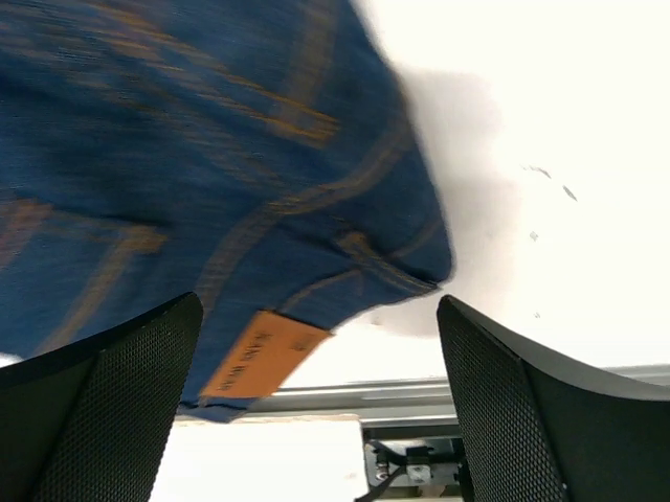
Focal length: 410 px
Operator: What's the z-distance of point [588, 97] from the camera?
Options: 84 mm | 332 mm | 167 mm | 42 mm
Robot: 167 mm
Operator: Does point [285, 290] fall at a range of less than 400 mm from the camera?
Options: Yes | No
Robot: Yes
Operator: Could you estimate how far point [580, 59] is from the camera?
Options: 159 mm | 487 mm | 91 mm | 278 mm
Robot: 159 mm
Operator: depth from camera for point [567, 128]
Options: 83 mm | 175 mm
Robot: 175 mm
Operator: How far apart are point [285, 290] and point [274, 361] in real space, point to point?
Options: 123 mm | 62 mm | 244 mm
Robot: 62 mm
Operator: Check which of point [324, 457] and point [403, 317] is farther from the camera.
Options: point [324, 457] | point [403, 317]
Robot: point [324, 457]
